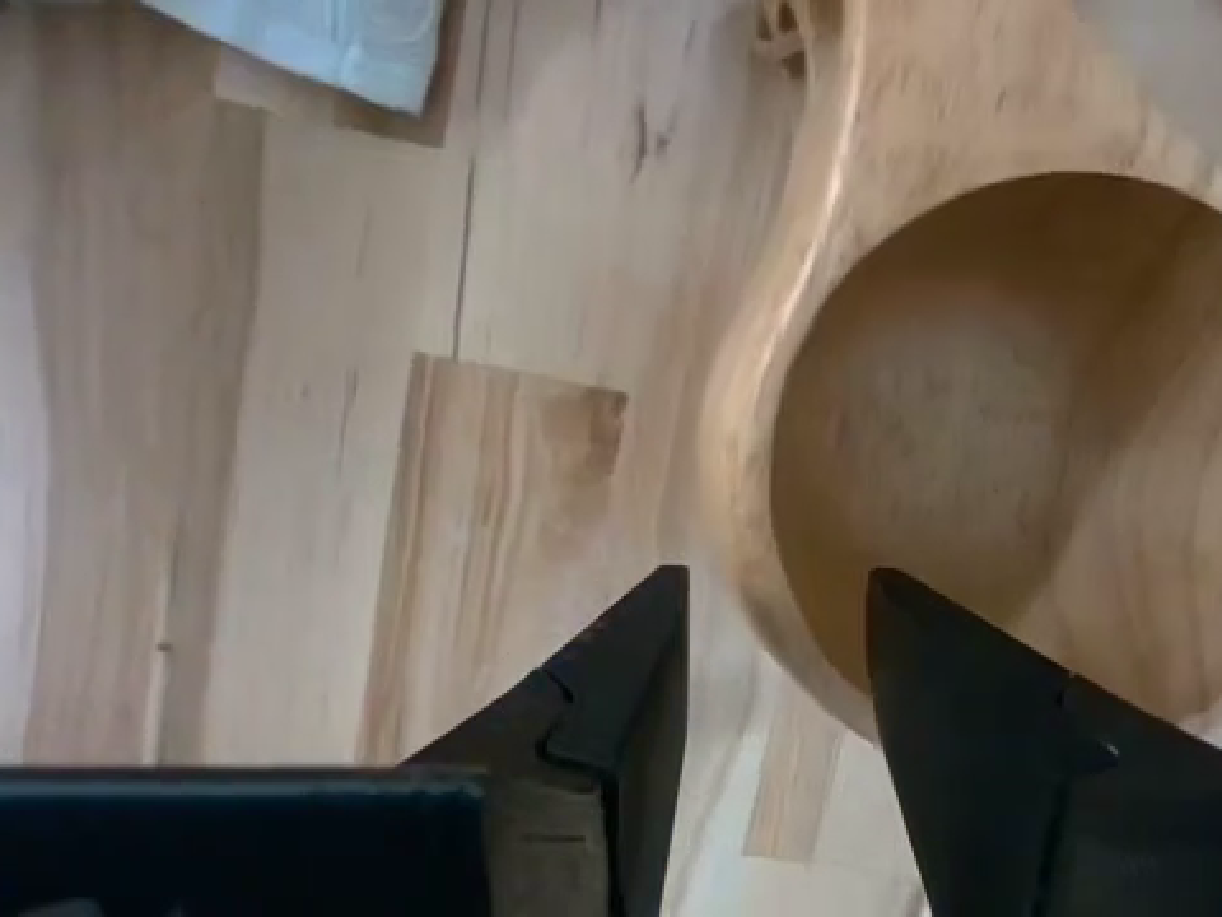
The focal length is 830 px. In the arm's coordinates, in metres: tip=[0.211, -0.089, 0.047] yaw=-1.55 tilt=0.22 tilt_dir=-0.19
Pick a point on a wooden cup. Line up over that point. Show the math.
Wooden cup: at (1034, 403)
Where the gripper would land: (791, 609)
Gap right in the picture ≈ 0.050 m
Gap up in the picture ≈ 0.025 m
Picture right, in the arm's axes = (cos(yaw), sin(yaw)) = (cos(-1.55), sin(-1.55)) = (0.021, -1.000)
Picture up, in the arm's axes = (-sin(yaw), cos(yaw)) = (1.000, 0.021)
Move = gap right × picture right + gap up × picture up = 0.050 × (0.021, -1.000) + 0.025 × (1.000, 0.021) = (0.026, -0.049) m
Goal = tip + move = (0.211, -0.089) + (0.026, -0.049) = (0.237, -0.138) m
Length of the move = √(0.026² + (-0.049)²) = 0.055 m
Lined up before the move (within 0.02 m)? 0.055 ≥ 0.02, so no
